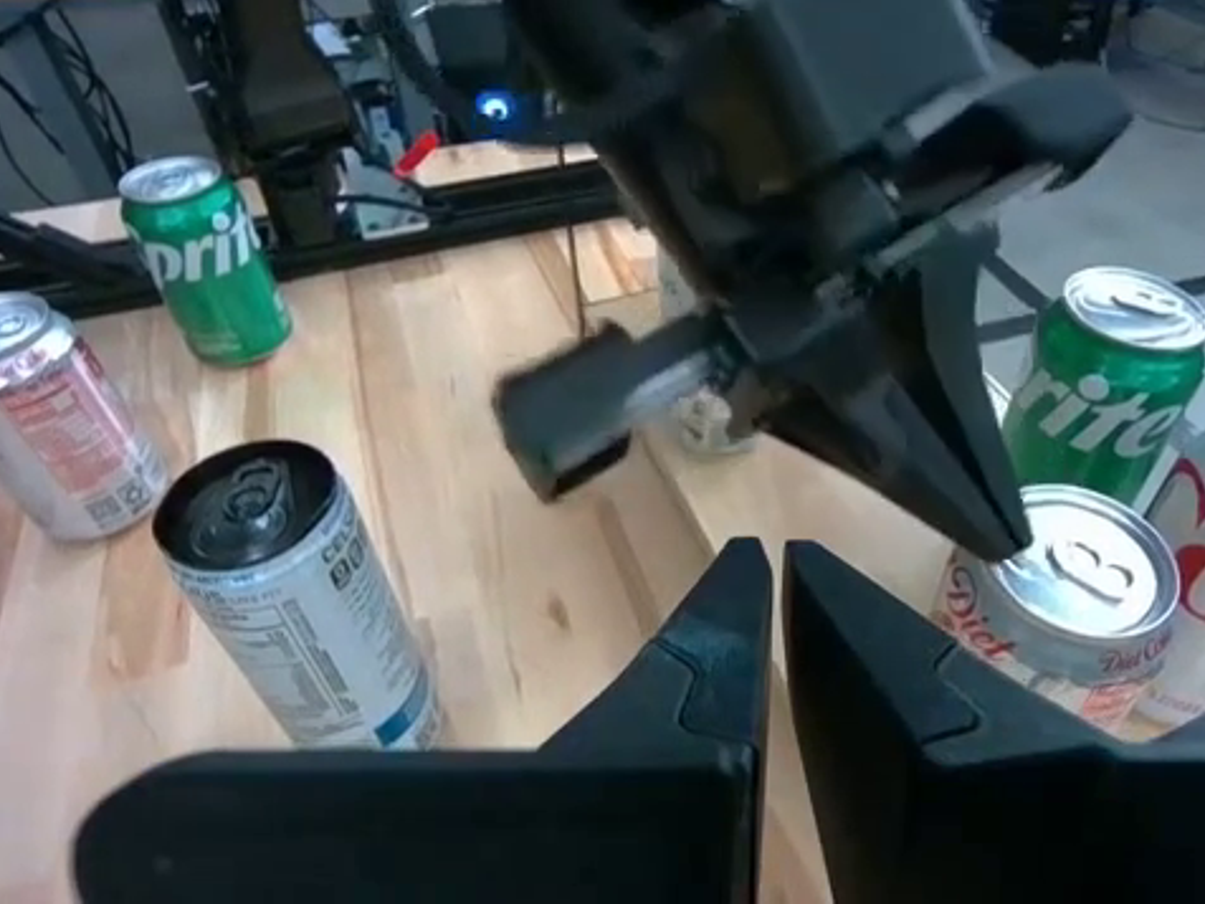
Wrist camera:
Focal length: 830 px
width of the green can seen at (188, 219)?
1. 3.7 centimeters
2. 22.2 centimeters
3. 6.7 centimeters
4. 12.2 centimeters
3. 6.7 centimeters
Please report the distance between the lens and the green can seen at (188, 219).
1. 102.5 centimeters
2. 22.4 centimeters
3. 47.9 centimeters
3. 47.9 centimeters
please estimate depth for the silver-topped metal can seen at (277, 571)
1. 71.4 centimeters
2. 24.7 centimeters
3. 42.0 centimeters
2. 24.7 centimeters
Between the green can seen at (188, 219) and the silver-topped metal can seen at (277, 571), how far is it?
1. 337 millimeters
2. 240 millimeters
1. 337 millimeters
